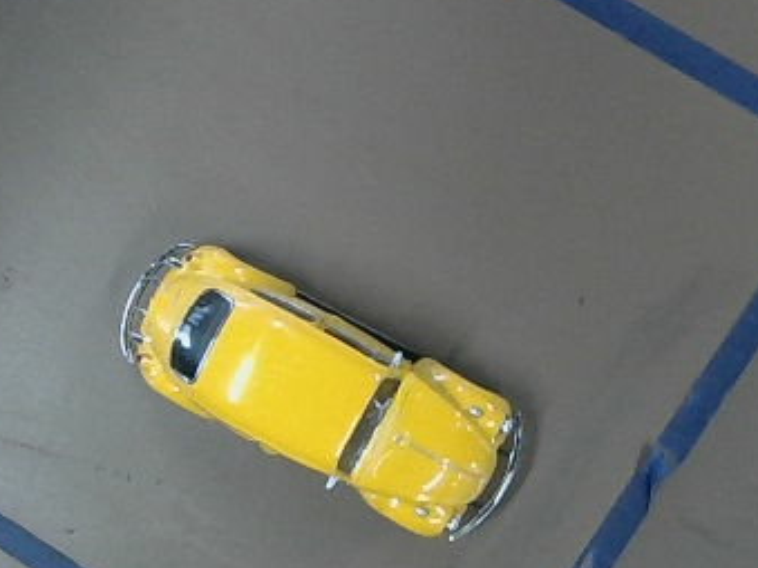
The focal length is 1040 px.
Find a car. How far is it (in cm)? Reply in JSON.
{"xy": [323, 392], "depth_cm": 28.9}
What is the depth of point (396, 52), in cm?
31.4
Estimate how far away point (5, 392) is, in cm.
33.7
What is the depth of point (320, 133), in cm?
31.9
